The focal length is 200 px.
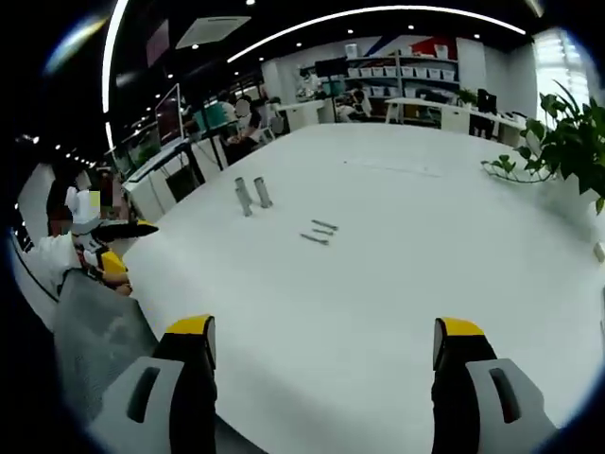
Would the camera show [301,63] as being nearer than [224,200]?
No

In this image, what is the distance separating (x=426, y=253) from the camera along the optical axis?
9.77 inches

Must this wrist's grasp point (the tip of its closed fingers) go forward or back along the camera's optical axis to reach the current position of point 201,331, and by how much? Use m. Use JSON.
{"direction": "back", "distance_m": 0.063}

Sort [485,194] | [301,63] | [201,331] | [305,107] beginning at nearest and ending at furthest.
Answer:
1. [201,331]
2. [485,194]
3. [305,107]
4. [301,63]

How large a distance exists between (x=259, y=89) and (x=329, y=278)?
6.427 meters

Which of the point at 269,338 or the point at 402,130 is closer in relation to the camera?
the point at 269,338

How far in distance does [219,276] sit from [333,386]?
0.227 meters

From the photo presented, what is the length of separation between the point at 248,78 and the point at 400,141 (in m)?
6.128

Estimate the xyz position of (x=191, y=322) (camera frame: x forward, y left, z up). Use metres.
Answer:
(0.067, 0.052, -0.038)

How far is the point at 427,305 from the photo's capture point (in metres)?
0.192

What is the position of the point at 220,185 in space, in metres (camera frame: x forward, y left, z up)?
(0.583, 0.302, 0.146)

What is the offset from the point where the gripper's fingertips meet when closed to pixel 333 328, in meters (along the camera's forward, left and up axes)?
(0.071, -0.016, -0.042)

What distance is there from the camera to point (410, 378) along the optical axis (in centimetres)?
13.5

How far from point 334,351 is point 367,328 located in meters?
0.042

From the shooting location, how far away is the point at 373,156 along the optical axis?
541 millimetres

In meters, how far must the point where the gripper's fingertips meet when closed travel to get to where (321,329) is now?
0.085

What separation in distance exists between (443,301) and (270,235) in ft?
0.925

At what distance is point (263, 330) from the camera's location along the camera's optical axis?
20.6 centimetres

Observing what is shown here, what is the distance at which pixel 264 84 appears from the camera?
4.735 m

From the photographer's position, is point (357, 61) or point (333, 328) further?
point (357, 61)

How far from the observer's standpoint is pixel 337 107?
11.719 ft

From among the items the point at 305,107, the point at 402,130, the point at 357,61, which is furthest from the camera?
the point at 357,61

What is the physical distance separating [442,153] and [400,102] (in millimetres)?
2512

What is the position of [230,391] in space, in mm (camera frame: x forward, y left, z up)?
(149, 90, -170)

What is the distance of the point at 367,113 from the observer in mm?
3866

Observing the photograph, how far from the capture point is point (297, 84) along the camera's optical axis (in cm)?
470.6

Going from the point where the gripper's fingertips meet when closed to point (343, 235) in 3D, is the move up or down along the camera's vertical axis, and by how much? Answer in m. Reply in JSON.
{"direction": "up", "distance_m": 0.056}
